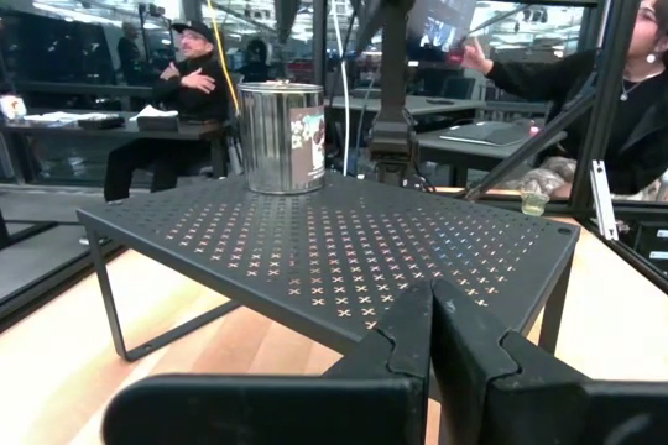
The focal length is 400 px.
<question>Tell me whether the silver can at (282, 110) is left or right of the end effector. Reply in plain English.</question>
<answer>In the photo, the silver can at (282, 110) is found to the left of the gripper.</answer>
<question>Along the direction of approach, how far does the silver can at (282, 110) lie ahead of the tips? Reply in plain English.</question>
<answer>In the pointing direction, the distance still to close between the jaws and the silver can at (282, 110) is 252 millimetres.</answer>
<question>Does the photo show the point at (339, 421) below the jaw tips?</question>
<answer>Yes.</answer>
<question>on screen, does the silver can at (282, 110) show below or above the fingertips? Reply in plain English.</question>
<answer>The silver can at (282, 110) appears above the fingertips in the 2D image.</answer>
